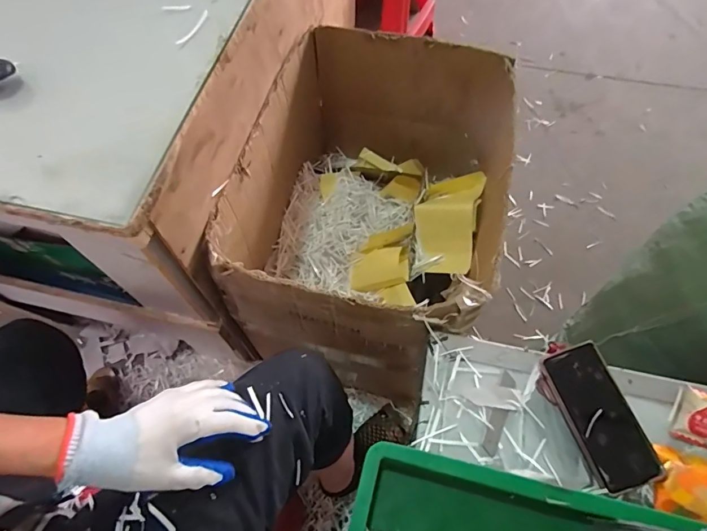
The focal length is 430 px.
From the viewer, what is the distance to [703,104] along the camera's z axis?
148.1 centimetres

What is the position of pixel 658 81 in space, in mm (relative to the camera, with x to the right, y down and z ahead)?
(1109, -668, 1552)

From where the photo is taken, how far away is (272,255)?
36.54 inches

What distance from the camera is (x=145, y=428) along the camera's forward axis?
359 millimetres

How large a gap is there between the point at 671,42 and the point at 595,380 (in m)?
1.713

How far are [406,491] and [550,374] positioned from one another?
0.230 metres

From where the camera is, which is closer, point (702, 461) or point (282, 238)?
point (702, 461)

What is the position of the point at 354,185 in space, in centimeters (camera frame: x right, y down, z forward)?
(0.2, -18.1, 96.3)

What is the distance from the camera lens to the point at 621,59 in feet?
5.260

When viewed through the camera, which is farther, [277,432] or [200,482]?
[277,432]

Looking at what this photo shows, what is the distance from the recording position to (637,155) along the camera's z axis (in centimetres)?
138.9

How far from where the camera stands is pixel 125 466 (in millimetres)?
347

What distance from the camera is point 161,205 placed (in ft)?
1.635

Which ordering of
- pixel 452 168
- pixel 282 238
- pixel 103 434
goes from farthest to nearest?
pixel 452 168, pixel 282 238, pixel 103 434

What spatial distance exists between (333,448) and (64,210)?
1.364 feet

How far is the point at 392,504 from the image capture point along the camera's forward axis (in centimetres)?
45.7

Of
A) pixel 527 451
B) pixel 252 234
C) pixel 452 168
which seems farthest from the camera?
pixel 452 168

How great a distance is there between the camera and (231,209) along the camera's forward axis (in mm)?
667

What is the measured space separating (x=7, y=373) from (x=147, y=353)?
1.819ft

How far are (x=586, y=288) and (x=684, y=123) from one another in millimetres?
781

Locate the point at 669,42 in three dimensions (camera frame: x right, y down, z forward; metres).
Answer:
(1.190, -0.841, 1.609)

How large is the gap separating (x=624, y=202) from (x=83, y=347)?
1576mm

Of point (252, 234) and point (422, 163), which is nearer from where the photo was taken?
point (252, 234)
